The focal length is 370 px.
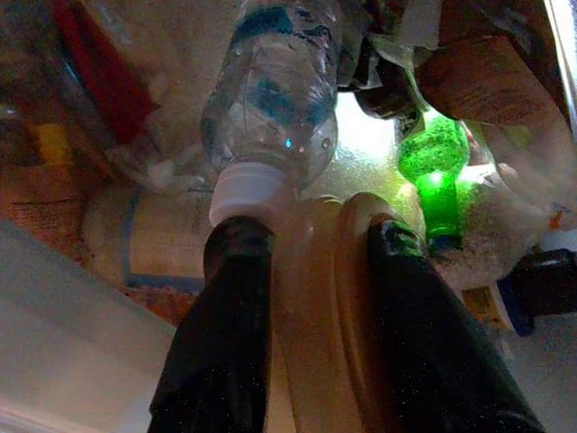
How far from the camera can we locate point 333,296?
71mm

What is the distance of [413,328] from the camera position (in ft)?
0.20

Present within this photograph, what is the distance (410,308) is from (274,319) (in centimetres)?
2.9

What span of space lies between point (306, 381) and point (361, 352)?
0.01 metres

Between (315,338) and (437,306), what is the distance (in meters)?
0.02

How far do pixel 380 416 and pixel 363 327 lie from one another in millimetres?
15

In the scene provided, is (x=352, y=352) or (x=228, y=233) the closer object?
(x=352, y=352)

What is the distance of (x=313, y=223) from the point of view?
0.08 m

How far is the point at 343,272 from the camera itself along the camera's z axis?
0.07 m

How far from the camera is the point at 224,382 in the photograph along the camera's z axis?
0.06 m

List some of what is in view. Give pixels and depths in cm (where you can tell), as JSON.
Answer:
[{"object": "clear water bottle", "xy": [275, 100]}, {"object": "green bottle", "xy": [433, 161]}, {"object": "tan lidded tub", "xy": [321, 298], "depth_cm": 7.3}]

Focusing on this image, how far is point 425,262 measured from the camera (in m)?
0.07

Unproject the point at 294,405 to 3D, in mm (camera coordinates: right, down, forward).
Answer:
(0, 38, 74)

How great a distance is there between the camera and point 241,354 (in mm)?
60

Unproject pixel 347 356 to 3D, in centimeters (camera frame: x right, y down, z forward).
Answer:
(1.0, 2.6, 6.7)

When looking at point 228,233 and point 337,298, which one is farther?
point 228,233

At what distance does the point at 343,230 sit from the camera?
3.09 inches
